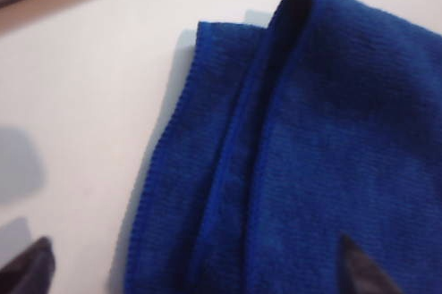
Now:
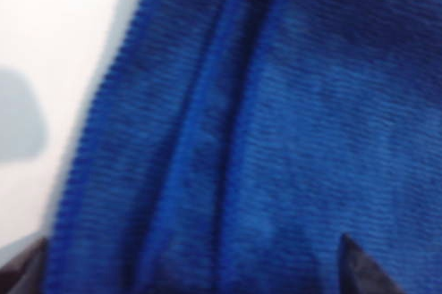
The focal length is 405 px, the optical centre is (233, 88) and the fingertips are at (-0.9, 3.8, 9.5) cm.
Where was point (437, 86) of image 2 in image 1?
[411, 140]
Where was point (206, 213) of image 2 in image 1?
[234, 233]
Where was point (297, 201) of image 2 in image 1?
[303, 228]
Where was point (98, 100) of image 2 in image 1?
[157, 151]
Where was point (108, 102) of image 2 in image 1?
[164, 152]
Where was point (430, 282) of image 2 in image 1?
out of view
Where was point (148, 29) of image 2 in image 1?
[191, 101]
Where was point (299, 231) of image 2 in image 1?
[304, 250]
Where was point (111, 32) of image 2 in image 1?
[165, 103]
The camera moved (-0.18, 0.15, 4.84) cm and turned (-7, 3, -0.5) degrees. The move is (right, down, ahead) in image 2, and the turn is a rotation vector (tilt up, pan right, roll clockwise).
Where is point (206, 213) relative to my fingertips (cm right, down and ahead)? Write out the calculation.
Match in image 1: (234, 233)
Lens distortion: small
Corrected for the turn = (234, 233) rotated by (7, -3, 0.5) degrees = (212, 179)
Parallax in y = 179 − 213 = -34 px
Pixels from centre = 179 − 88 = 91 px
Depth = (focal length × move down − pixels from centre × move ahead) / parallax = (405 × 0.15 − 91 × 4.84) / (-34) = (60.75 − 440.44) / (-34) = -379.69 / (-34) = 11.2 cm
Right of the camera = (x − centre x) × depth / focal length = (206 − 233) × 11.2 / 405 = -0.7 cm
Down from the camera = (y − centre y) × depth / focal length = (213 − 88) × 11.2 / 405 = 3.5 cm
Offset = (right, down, depth) − fingertips = (-0.7, 3.5, 11.2) − (-0.9, 3.8, 9.5) = (0.2, -0.3, 1.7) cm
Between the fingers? no
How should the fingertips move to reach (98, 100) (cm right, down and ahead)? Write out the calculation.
Match in image 1: (157, 151)
Lens distortion: small
Corrected for the turn = (157, 151) rotated by (7, -3, 0.5) degrees = (135, 101)
Parallax in x = 135 − 98 = 37 px
Pixels from centre = 135 − 233 = -98 px
Depth = (focal length × move right − pixels from centre × move ahead) / parallax = (405 × (-0.18) − (-98) × 4.84) / 37 = (-72.9 − (-474.32)) / 37 = 401.42 / 37 = 10.8 cm
Right of the camera = (x − centre x) × depth / focal length = (98 − 233) × 10.8 / 405 = -3.6 cm
Down from the camera = (y − centre y) × depth / focal length = (100 − 88) × 10.8 / 405 = 0.3 cm
Offset = (right, down, depth) − fingertips = (-3.6, 0.3, 10.8) − (-0.9, 3.8, 9.5) = (-2.7, -3.5, 1.3) cm
Between the fingers? no
